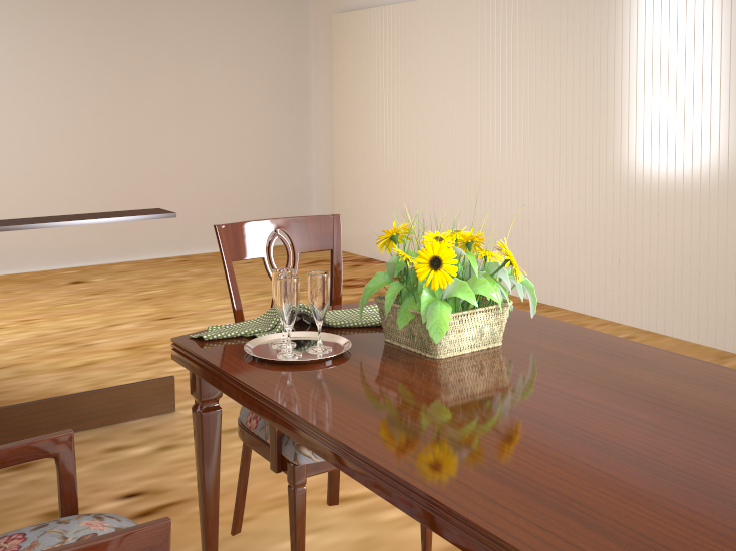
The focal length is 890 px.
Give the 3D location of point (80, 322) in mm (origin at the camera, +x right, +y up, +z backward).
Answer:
(-1624, -258, -5081)

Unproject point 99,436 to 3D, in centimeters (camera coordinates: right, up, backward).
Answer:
(-99, -59, -339)

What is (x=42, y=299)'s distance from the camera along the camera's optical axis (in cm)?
567

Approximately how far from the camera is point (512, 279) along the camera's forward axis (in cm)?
173

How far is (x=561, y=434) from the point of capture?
4.19 feet

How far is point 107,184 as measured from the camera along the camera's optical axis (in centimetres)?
681

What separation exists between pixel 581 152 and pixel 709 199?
0.87 m

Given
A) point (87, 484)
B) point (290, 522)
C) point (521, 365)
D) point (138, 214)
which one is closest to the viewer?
point (521, 365)

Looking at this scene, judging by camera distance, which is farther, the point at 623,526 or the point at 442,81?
the point at 442,81

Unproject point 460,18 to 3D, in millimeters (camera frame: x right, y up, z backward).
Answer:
(619, 1707, -5747)

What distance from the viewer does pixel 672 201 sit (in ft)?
14.9

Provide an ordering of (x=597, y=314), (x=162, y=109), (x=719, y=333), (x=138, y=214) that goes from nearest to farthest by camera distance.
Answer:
1. (x=138, y=214)
2. (x=719, y=333)
3. (x=597, y=314)
4. (x=162, y=109)

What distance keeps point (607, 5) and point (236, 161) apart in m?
3.62

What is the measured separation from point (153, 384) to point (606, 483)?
2.69 m

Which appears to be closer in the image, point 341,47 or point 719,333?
point 719,333

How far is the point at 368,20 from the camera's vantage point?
666 cm

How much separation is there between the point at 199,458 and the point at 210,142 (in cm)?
567

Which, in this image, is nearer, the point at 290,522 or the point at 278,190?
the point at 290,522

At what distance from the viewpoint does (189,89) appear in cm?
703

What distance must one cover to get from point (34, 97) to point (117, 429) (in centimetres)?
380

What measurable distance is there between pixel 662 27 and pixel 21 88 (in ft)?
14.7

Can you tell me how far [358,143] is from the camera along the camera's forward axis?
22.9ft

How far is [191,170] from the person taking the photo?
23.5 feet
